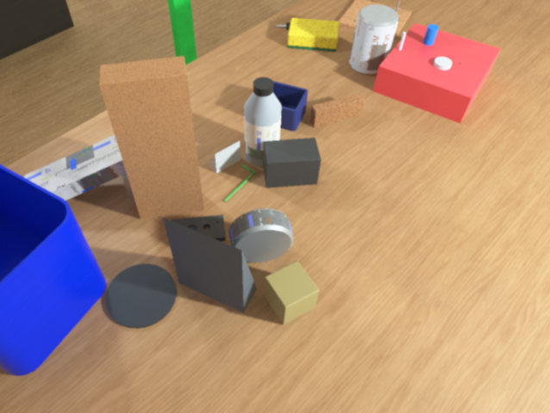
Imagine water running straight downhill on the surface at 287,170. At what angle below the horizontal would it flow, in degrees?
90
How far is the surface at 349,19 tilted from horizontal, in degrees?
0
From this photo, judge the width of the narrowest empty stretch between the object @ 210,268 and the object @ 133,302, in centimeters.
0.5
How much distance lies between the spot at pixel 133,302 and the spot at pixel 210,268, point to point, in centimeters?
13.2
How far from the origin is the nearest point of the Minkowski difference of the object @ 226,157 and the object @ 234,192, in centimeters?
1.2
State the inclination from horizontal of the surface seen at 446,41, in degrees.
0
